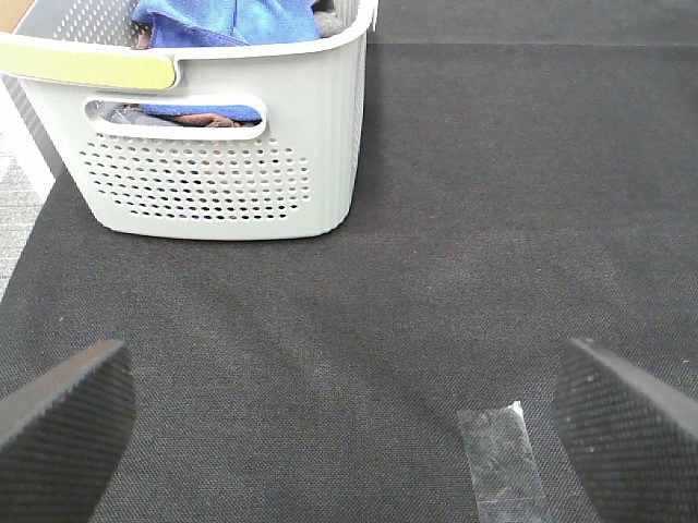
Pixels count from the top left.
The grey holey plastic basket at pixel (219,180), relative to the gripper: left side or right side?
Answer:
left
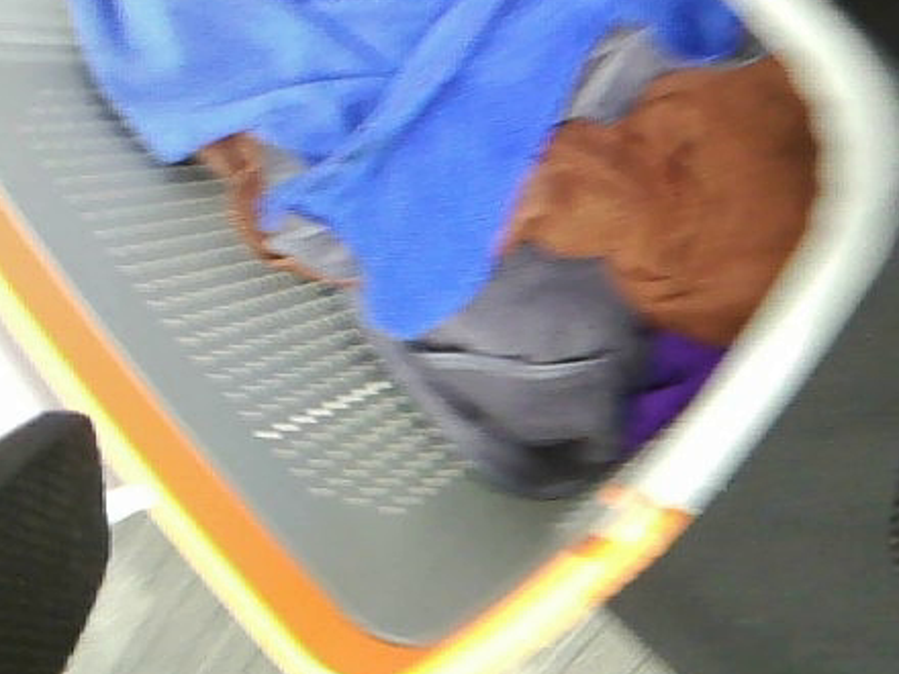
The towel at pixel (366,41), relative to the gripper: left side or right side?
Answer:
left
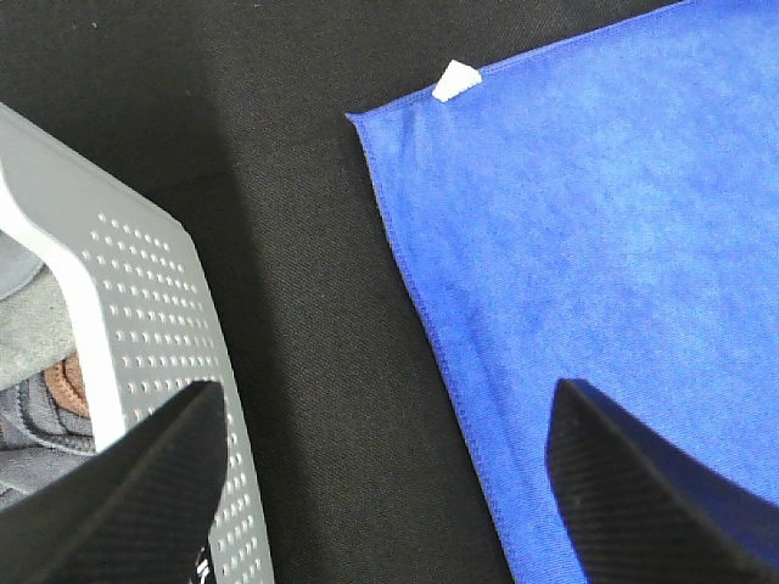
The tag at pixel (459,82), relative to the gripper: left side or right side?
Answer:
right
